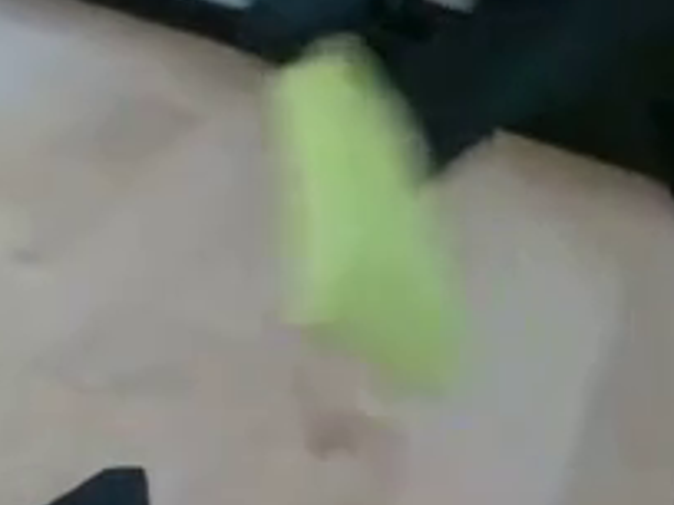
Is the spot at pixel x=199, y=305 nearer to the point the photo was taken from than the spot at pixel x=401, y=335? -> No
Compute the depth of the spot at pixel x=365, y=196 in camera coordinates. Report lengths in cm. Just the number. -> 11.8
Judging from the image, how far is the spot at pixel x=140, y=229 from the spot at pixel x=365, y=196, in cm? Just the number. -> 29.2
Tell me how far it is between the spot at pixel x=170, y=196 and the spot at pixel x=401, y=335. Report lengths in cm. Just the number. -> 31.5
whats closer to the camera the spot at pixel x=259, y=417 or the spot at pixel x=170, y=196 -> spot at pixel x=259, y=417
